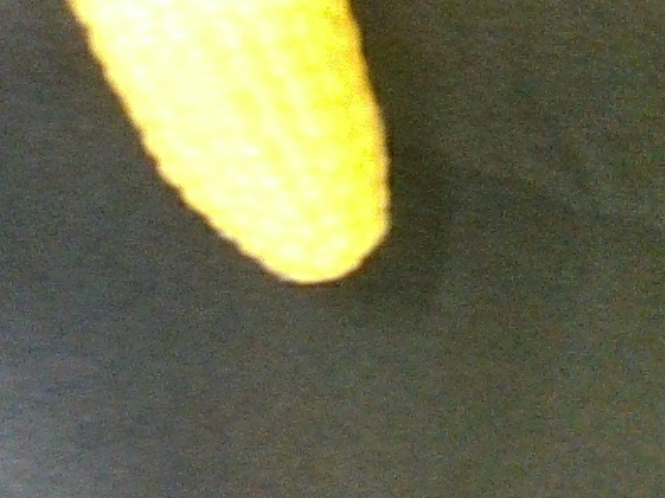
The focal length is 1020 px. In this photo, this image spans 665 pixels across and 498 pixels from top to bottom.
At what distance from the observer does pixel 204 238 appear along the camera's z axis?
0.499 ft

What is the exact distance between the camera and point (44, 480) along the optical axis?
0.502 feet

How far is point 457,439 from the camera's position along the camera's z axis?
155 millimetres

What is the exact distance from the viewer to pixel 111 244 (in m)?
0.15

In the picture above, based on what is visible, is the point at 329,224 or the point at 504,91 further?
the point at 504,91

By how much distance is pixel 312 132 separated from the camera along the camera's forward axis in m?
0.13

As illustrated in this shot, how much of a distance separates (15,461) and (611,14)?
0.11 meters

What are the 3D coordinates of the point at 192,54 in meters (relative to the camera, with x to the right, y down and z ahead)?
(-0.017, -0.024, 0.124)

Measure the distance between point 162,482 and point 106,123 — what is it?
54mm

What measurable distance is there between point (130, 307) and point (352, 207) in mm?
41

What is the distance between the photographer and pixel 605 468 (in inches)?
6.15

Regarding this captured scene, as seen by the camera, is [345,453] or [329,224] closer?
[329,224]

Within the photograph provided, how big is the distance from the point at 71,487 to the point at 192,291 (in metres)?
0.03

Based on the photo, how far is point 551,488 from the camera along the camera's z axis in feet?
0.51

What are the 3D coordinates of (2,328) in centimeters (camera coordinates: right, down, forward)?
(-4.9, 1.2, 15.2)

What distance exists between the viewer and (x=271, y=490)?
15.4cm

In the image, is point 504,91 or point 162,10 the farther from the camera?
point 504,91

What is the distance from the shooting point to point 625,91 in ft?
0.50

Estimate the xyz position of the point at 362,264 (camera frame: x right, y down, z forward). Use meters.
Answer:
(0.005, 0.002, 0.153)

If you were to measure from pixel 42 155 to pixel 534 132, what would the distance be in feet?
0.24

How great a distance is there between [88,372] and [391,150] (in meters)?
0.06
